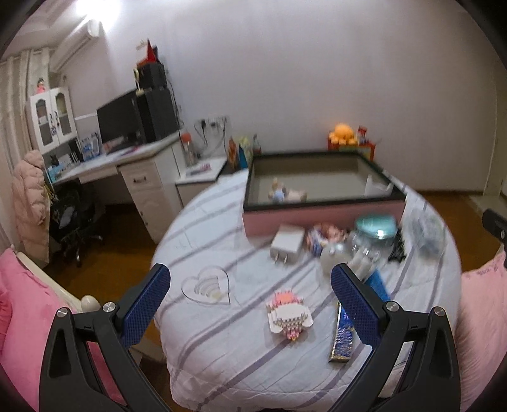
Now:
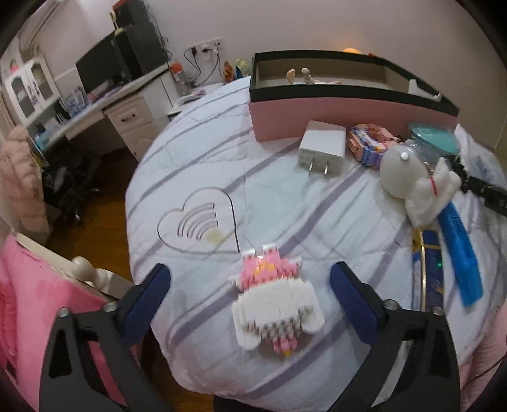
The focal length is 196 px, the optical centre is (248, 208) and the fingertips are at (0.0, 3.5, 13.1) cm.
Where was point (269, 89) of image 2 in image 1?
[255, 206]
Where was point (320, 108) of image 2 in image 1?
[289, 216]
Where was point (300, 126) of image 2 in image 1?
[275, 227]
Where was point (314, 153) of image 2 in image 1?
[278, 250]
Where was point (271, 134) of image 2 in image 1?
[255, 232]
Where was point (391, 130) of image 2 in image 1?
[340, 225]
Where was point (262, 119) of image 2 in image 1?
[250, 223]
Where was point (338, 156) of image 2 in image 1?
[293, 252]
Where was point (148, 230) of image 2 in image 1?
[175, 288]
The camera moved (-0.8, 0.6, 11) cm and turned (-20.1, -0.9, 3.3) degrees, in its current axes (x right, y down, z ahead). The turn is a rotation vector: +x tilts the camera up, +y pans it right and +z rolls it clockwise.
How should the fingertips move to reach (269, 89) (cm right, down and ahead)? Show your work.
Match in image 1: (255, 206)
Lens distortion: too large to triangulate
Depth by eye ≈ 15.2 cm
Right of the camera ≈ 1.8 cm
Down from the camera ≈ -10.7 cm
From the fingertips = (right, down, depth) − fingertips = (1.8, -10.7, 15.2) − (0.0, 3.5, 13.1) = (1.8, -14.2, 2.1) cm
Between the fingers? no
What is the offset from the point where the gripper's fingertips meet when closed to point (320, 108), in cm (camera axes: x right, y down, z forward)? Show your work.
Match in image 1: (289, 216)
Lens distortion: too large to triangulate
Depth by eye ≈ 15.9 cm
Right of the camera ≈ 6.8 cm
Down from the camera ≈ -9.5 cm
From the fingertips = (right, down, depth) − fingertips = (6.8, -9.5, 15.9) − (0.0, 3.5, 13.1) = (6.8, -13.0, 2.8) cm
Between the fingers? no
